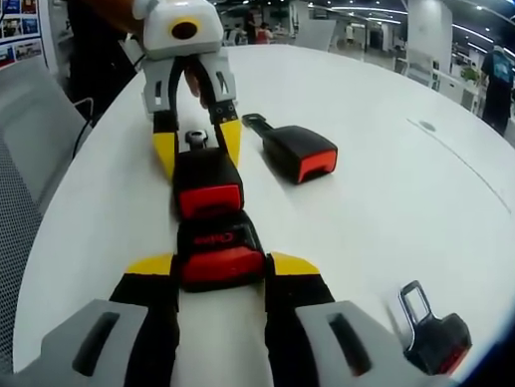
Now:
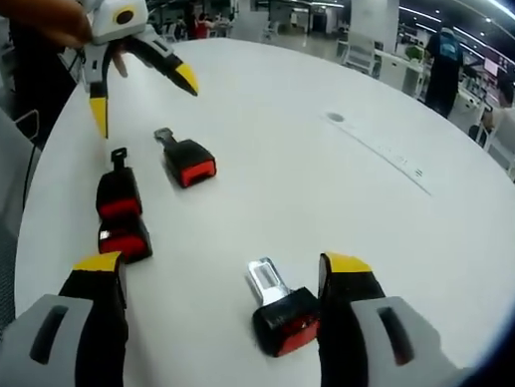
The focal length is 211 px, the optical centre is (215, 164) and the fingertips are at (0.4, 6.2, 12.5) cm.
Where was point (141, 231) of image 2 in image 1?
[248, 228]
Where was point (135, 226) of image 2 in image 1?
[239, 221]
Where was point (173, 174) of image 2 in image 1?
[279, 164]
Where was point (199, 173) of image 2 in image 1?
[318, 165]
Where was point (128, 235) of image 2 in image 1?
[232, 231]
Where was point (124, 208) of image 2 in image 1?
[221, 197]
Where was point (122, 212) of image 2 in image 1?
[218, 201]
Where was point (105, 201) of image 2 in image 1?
[190, 186]
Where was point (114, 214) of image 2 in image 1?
[206, 203]
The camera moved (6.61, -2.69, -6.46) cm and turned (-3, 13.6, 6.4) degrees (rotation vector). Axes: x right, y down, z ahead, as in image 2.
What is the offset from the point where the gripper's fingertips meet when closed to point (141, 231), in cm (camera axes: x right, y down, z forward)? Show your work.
Match in image 1: (248, 228)
Lens distortion: too large to triangulate
Depth by eye ~ 17.9 cm
Right of the camera ~ -6.7 cm
Down from the camera ~ 6.2 cm
From the fingertips = (right, down, depth) - fingertips = (-6.7, 6.2, 17.9) - (0.4, 6.2, 12.5) = (-7.1, 0.0, 5.4) cm
Between the fingers? no
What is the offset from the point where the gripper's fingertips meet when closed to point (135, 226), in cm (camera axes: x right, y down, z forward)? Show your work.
Match in image 1: (239, 221)
Lens distortion: too large to triangulate
Depth by eye ~ 18.0 cm
Right of the camera ~ -7.3 cm
Down from the camera ~ 5.8 cm
From the fingertips = (right, down, depth) - fingertips = (-7.3, 5.8, 18.0) - (0.4, 6.2, 12.5) = (-7.7, -0.4, 5.5) cm
Between the fingers? no
